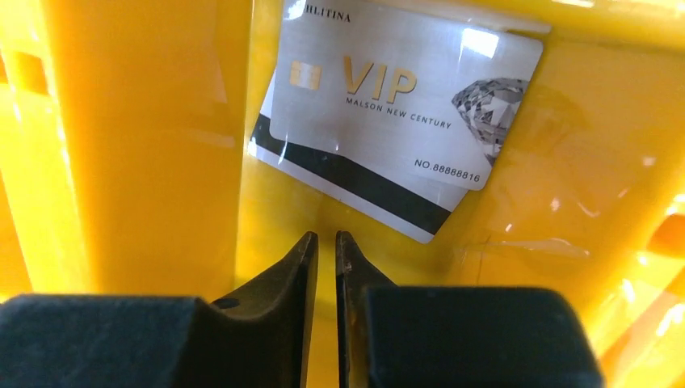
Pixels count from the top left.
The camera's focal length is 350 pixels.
what's the gap in depth from the silver credit card marked VIP seen at [403, 97] to pixel [271, 230]
Measure in cm. Tell me briefly. -> by 3.8 centimeters
How much distance lies between the silver credit card marked VIP seen at [403, 97] and the tray floor seen at [271, 218], point to point? Measure in cm. Tell me briefly. -> The distance is about 7.6 centimeters.
Is it pixel [401, 139] or the tray floor seen at [271, 218] that's farther from the camera? Tell me briefly. -> The tray floor seen at [271, 218], I'd say.
Pixel [492, 217] — depth? Measure in cm. Tell me briefly. -> The depth is 12.1 centimeters.
Camera distance of pixel [531, 127]? Measure in cm. Tell me briefly. -> Looks like 10.7 centimeters.
Distance of pixel [225, 21] relative to pixel [492, 217]? Measure in cm. Tell me briefly. -> 10.8 centimeters or so.
